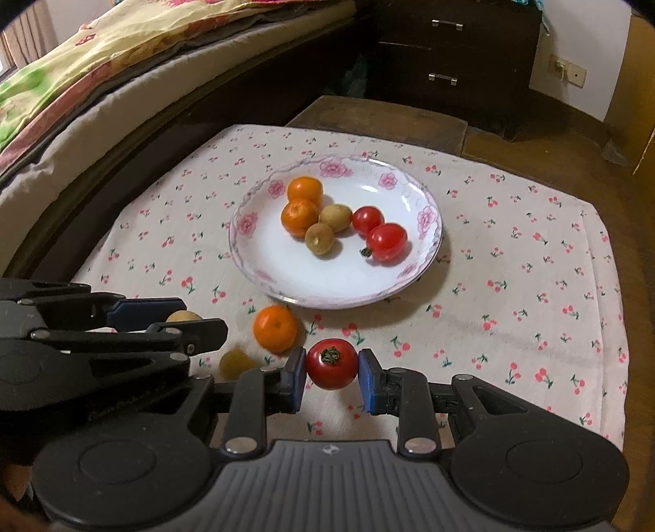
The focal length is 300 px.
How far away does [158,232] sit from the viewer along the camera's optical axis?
30.7cm

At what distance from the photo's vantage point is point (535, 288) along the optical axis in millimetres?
235

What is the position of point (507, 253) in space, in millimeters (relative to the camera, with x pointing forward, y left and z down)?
(259, -171, -30)

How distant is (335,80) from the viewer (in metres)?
0.75

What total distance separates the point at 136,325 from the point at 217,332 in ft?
0.17

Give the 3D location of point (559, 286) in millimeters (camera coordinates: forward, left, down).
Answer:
(232, -219, 1)

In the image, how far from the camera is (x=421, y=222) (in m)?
0.26

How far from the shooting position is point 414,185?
27.6 cm

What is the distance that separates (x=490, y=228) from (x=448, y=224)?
46 mm

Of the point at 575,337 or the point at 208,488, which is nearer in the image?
the point at 208,488

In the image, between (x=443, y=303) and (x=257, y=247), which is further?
(x=257, y=247)

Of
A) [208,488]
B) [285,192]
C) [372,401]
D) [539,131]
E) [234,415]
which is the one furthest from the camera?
[539,131]

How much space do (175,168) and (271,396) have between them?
405 mm

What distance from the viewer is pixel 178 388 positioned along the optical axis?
0.08m

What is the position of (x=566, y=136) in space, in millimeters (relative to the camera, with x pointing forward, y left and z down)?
(863, -976, -614)

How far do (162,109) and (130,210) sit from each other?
0.538 ft

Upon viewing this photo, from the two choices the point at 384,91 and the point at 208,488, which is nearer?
the point at 208,488

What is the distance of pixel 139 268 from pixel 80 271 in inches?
4.22

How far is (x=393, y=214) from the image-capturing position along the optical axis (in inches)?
11.28

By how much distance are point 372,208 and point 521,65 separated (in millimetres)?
861

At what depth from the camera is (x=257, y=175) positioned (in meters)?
0.36

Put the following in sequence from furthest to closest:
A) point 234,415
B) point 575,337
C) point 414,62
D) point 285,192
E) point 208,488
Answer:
1. point 414,62
2. point 285,192
3. point 575,337
4. point 234,415
5. point 208,488

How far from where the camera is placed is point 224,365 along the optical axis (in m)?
0.20
